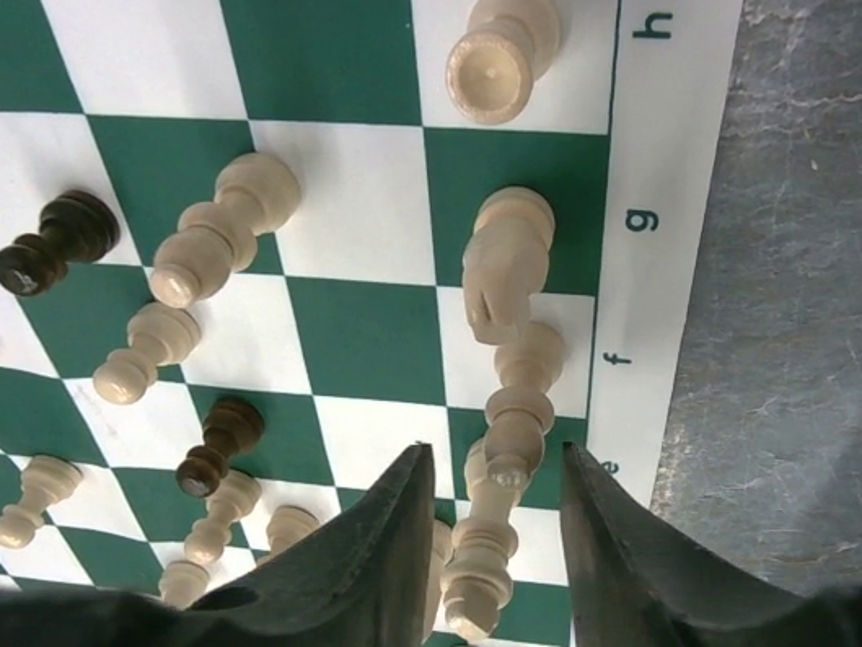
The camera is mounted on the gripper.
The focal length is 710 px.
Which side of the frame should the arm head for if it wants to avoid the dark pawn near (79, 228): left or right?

right

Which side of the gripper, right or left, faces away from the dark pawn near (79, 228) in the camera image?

right

